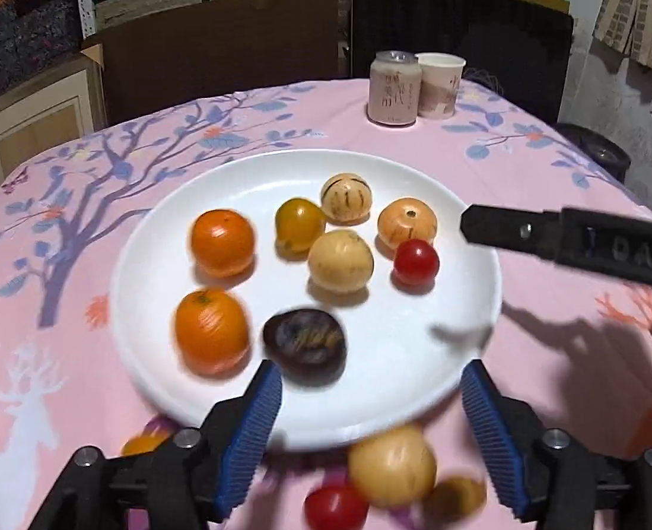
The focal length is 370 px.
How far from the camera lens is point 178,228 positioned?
274 millimetres

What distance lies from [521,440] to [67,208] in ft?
1.50

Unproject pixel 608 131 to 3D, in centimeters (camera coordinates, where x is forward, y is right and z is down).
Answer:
(116.8, 121.7, -61.2)

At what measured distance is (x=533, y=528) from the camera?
0.13 meters

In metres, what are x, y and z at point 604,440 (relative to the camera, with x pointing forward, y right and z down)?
(0.154, 0.166, 0.107)

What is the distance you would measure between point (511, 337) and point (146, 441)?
8.85 inches

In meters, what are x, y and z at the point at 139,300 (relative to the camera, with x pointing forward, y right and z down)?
(0.219, -0.125, 0.022)

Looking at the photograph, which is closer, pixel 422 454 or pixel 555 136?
pixel 422 454

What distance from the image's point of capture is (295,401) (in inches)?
7.31

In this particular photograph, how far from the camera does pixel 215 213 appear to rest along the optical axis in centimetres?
23.6

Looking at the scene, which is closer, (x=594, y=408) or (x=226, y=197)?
(x=594, y=408)

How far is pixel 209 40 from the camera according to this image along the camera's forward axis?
102.0 cm

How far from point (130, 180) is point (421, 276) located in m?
0.34

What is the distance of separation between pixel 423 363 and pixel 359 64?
1.19 m

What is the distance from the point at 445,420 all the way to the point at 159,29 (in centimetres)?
132.6

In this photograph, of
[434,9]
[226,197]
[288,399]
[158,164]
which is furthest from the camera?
[434,9]

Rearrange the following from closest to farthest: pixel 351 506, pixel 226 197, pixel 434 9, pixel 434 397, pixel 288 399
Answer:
pixel 351 506 → pixel 434 397 → pixel 288 399 → pixel 226 197 → pixel 434 9

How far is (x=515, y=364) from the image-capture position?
0.20m

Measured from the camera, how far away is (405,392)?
17.9cm

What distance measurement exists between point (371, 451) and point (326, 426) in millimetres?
29

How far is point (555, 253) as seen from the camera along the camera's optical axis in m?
0.11

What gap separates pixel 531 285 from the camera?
0.25 metres

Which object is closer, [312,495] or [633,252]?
[633,252]
